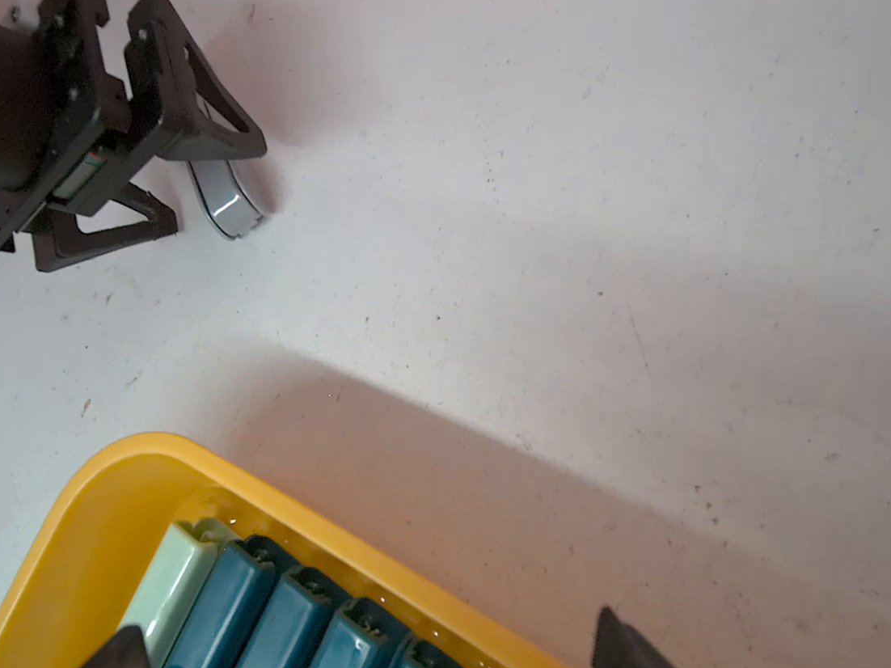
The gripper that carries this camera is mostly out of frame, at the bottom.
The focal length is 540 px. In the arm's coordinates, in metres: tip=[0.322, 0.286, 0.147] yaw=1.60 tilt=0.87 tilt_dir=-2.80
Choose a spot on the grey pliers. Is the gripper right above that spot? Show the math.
Grey pliers: pixel (226, 204)
Going straight down, the gripper lands at: (484, 622)
Gap right in the image: about -0.133 m
Gap up in the image: about 0.179 m
Image right, in the arm's axes = (cos(yaw), sin(yaw)) = (cos(1.60), sin(1.60)) = (-0.029, 1.000)
Image up, in the arm's axes = (-sin(yaw), cos(yaw)) = (-1.000, -0.029)
Move = gap right * image right + gap up * image up = -0.133 * (-0.029, 1.000) + 0.179 * (-1.000, -0.029) = (-0.175, -0.138) m
Target = tip + move = (0.322, 0.286) + (-0.175, -0.138) = (0.147, 0.148) m
Length of the move = sqrt((-0.175)^2 + (-0.138)^2) = 0.223 m
Lined up (within 0.02 m)? 0.223 >= 0.02, so no
